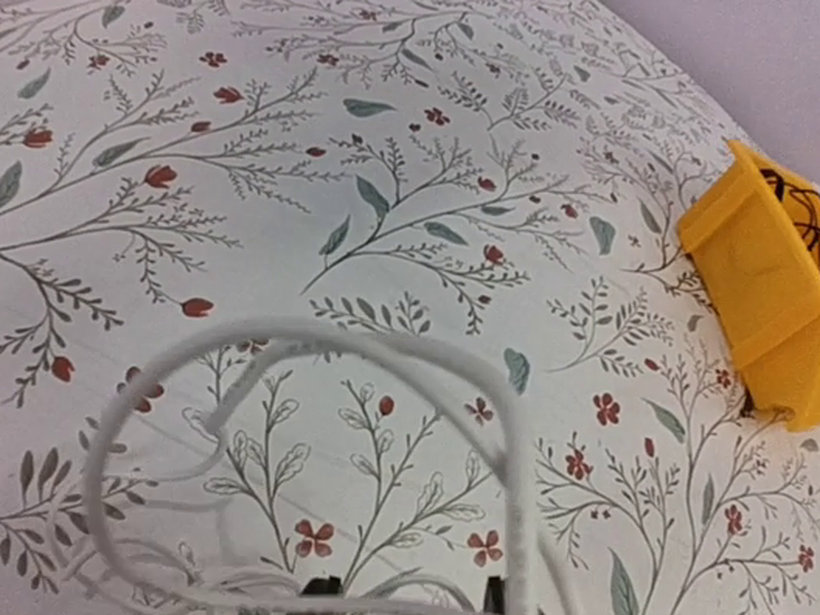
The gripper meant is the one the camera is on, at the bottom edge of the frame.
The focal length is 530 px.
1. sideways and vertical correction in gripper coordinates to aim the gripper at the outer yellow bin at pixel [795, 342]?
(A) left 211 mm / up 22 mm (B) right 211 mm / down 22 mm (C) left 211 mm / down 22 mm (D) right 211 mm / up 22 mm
(B) right 211 mm / down 22 mm
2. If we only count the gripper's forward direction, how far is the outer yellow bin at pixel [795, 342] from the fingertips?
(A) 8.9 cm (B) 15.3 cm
(B) 15.3 cm
